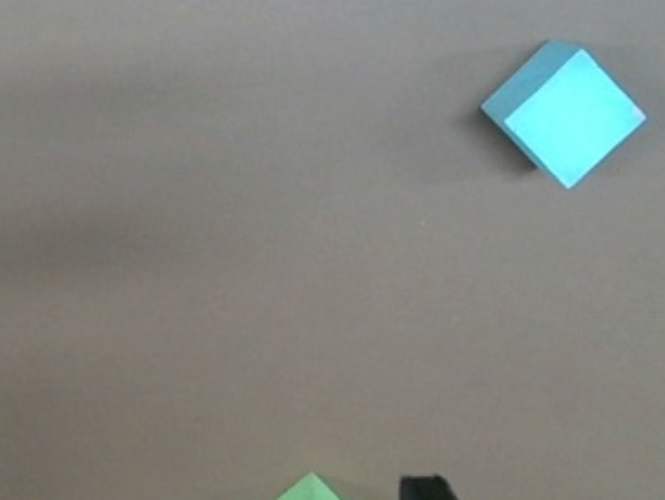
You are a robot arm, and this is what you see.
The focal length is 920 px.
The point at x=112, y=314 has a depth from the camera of 62.6 cm.
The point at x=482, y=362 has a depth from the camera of 66.1 cm.
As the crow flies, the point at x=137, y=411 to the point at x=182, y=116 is 21.6 cm.
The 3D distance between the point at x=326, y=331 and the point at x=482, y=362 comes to 11.0 cm.
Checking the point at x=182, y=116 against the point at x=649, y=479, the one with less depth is the point at x=182, y=116.
